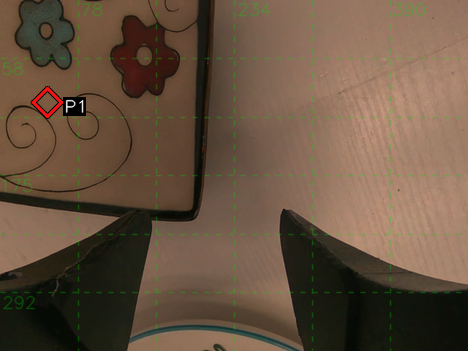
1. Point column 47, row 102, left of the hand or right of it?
left
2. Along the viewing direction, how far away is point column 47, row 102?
7.2 inches
